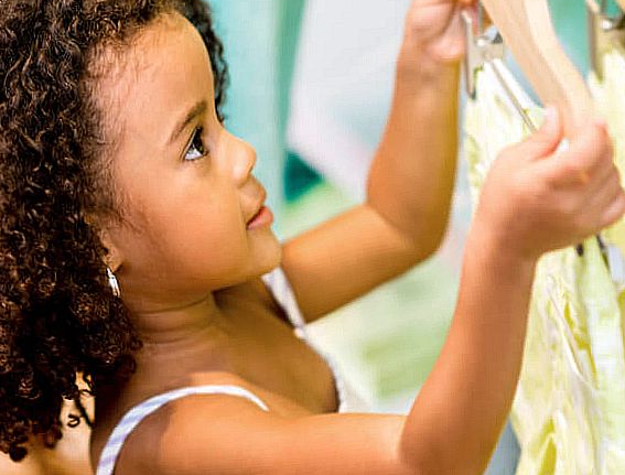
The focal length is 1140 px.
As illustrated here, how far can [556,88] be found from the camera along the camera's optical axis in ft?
2.33

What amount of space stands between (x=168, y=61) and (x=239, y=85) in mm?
362

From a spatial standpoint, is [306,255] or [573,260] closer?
[573,260]

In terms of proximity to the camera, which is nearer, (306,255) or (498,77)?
(498,77)

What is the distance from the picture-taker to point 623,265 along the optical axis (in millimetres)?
1082

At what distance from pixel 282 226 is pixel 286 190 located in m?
0.05

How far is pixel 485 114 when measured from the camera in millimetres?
918

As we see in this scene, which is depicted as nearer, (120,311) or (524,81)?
(120,311)

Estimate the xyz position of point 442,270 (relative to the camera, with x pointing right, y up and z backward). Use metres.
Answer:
(0.16, -0.04, -1.43)

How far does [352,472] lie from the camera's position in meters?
0.81

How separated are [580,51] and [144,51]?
2.03ft

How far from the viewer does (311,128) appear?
1.39 meters

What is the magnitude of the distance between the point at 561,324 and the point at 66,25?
1.37 feet

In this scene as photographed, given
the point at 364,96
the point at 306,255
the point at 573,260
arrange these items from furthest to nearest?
1. the point at 364,96
2. the point at 306,255
3. the point at 573,260

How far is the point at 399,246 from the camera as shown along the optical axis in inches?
43.9

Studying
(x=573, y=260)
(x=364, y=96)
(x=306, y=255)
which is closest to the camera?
(x=573, y=260)

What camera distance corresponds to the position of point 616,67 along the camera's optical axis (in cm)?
87

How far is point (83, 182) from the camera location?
83 cm

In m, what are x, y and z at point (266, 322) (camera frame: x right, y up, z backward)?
(-0.04, -0.08, -1.05)

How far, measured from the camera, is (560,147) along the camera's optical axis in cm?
66

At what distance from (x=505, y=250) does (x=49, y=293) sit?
34 centimetres

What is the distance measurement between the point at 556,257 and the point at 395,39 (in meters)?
0.58

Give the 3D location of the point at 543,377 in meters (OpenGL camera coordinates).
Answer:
(0.20, -0.12, -0.97)
